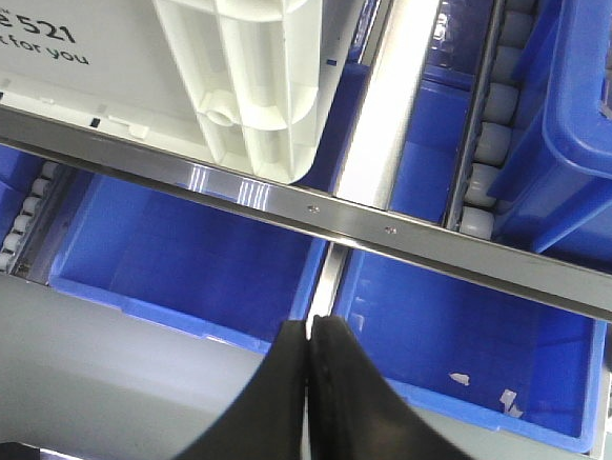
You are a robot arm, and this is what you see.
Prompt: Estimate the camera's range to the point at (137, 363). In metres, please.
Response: Roughly 0.986 metres

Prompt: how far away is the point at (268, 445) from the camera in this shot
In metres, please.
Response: Roughly 0.074 metres

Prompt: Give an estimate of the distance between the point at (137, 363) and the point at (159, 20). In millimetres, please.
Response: Roughly 857 millimetres

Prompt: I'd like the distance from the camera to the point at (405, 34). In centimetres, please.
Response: Roughly 37.7 centimetres

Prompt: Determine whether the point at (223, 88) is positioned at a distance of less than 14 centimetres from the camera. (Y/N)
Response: N

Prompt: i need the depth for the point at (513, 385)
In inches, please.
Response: Roughly 30.5 inches

